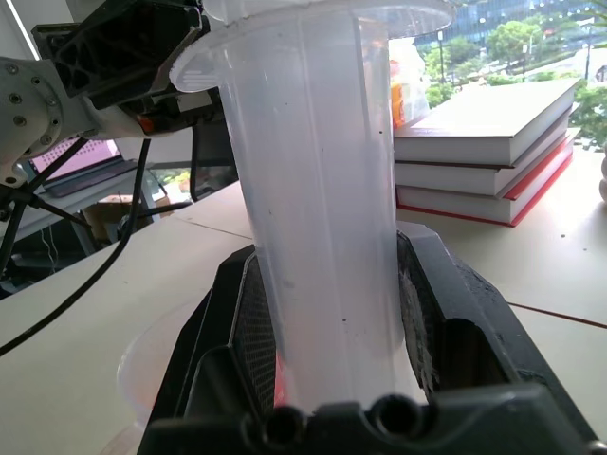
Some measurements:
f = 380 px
(1) Depth of the spot at pixel column 510, row 333 from the viewer in mm?
Solution: around 60 mm
(2) Measure how far the spot at pixel column 322, row 61 and the spot at pixel column 510, row 333 are from each other. (Unit: mm)
Solution: around 58 mm
(3) Quick one: depth of the spot at pixel column 95, row 69 in mm?
Solution: around 111 mm
(4) What's the camera's distance to the spot at pixel column 253, row 257 in mm?
Solution: around 92 mm
(5) How far are the spot at pixel column 597, row 233 and the spot at pixel column 253, row 257 from each other in mm?
Solution: around 419 mm
(6) What depth would a depth sensor at the camera report for the spot at pixel column 395, row 325 in mm?
Solution: around 89 mm
